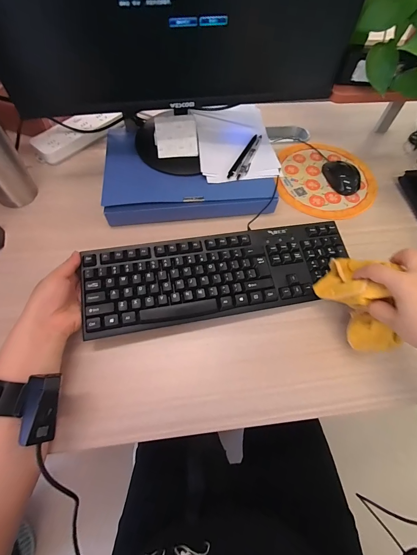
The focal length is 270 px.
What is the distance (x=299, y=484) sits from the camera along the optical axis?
0.53m

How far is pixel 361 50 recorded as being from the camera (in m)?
0.46

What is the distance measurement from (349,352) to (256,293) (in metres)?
0.16

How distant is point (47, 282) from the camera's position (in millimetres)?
357

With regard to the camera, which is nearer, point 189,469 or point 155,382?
point 155,382

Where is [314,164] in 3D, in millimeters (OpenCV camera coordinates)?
(235, -252, 597)

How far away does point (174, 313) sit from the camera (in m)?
0.40

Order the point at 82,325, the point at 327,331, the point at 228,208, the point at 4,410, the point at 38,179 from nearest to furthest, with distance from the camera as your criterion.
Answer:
the point at 4,410 < the point at 82,325 < the point at 327,331 < the point at 228,208 < the point at 38,179

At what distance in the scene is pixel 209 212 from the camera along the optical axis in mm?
506

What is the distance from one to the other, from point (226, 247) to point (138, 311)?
17.1cm

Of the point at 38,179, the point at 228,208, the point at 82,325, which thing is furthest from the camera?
the point at 38,179

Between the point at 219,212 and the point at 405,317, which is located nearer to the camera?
the point at 405,317

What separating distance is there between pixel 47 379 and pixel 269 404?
280 mm

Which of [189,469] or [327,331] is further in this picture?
[189,469]

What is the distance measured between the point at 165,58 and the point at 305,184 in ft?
1.80

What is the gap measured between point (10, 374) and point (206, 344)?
0.799ft

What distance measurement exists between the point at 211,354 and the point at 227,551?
233mm

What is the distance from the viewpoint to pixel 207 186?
495 mm

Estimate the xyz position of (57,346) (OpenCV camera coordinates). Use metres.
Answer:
(-0.196, 0.089, 0.349)

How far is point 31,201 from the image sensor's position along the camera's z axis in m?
0.53

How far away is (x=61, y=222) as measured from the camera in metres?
0.54

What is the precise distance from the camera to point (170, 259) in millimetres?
420

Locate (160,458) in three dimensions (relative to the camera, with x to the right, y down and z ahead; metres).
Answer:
(-0.095, 0.362, 0.537)
